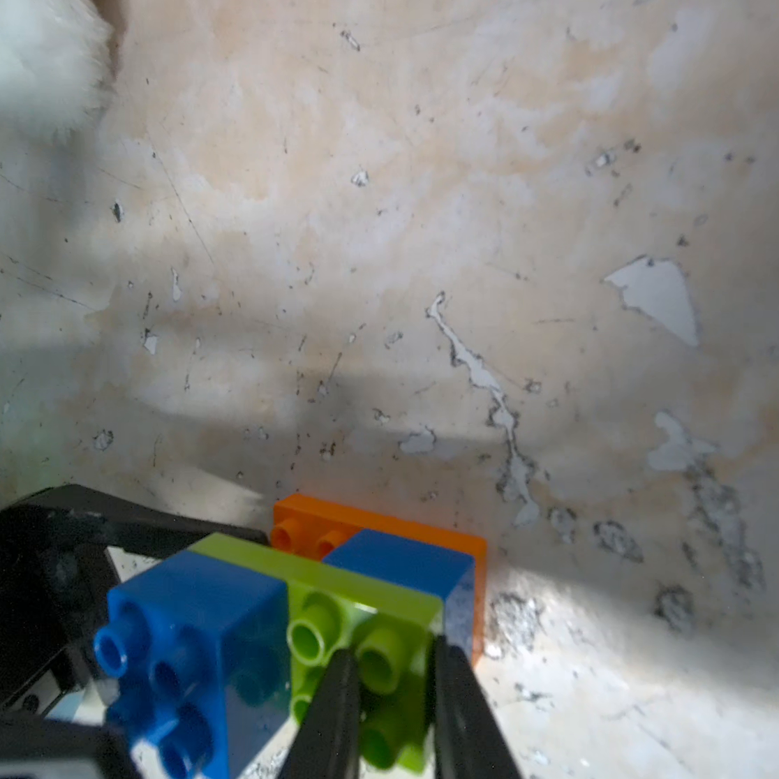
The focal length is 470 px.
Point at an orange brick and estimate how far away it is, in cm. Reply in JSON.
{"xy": [315, 525], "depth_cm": 12.7}
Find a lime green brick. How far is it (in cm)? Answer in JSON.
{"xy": [371, 616], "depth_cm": 8.8}
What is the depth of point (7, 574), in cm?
12.7
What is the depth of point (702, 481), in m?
0.092
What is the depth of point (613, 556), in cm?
10.2
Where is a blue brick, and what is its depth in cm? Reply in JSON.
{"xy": [189, 645], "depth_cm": 8.9}
